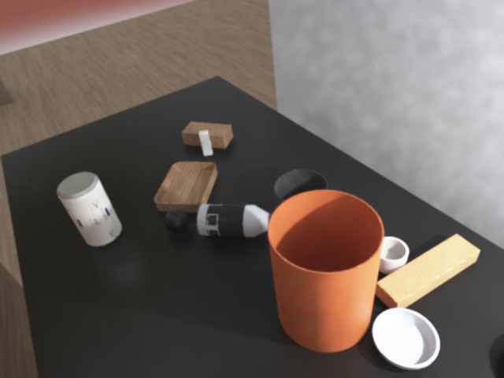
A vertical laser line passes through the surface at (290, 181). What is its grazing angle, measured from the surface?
Approx. 1°

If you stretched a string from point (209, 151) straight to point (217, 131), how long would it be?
Approx. 2.0 inches

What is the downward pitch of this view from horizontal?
Approx. 40°

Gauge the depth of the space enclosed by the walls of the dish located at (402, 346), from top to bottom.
Approx. 0.6 inches

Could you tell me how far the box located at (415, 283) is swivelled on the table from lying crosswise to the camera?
Approx. 29°

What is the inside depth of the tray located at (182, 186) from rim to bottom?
Approx. 0.8 inches

